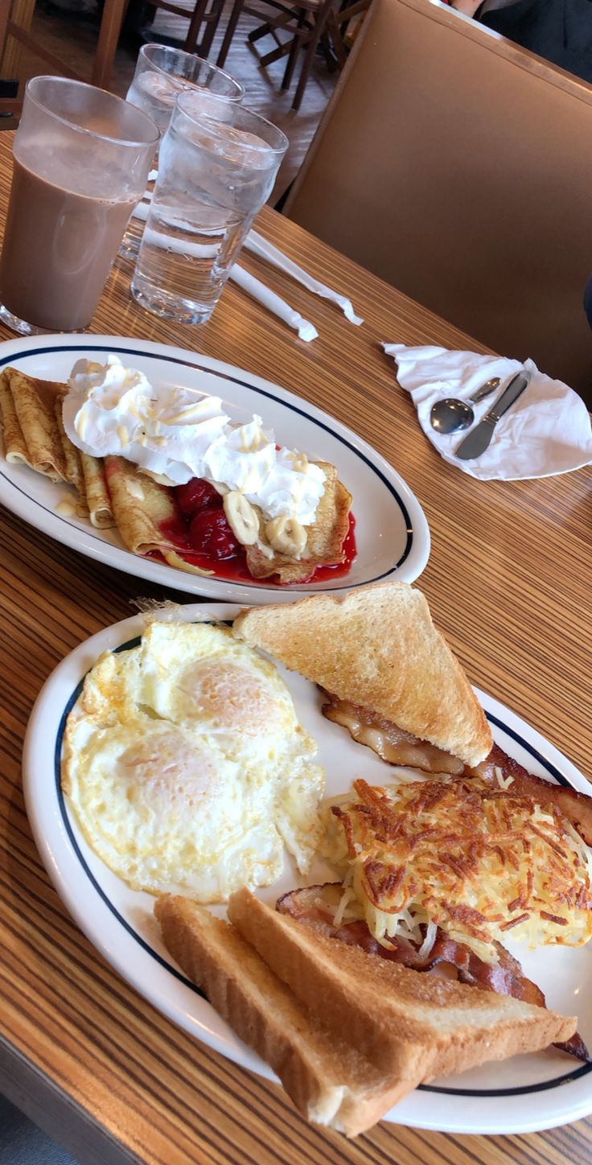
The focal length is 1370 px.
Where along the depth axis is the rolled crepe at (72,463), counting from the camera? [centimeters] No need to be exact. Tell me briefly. The rolled crepe at (72,463) lies at roughly 61 centimeters from the camera.
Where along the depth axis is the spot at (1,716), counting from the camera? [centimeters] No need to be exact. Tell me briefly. The spot at (1,716) lies at roughly 53 centimeters from the camera.
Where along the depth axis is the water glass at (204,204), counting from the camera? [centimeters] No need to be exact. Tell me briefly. The water glass at (204,204) lies at roughly 77 centimeters from the camera.
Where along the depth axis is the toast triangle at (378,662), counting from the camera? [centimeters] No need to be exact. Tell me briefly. The toast triangle at (378,662) lies at roughly 61 centimeters from the camera.
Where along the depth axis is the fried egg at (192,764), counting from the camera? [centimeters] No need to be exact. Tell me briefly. The fried egg at (192,764) lies at roughly 51 centimeters from the camera.
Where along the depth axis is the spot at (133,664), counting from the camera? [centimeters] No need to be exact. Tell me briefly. The spot at (133,664) lies at roughly 54 centimeters from the camera.
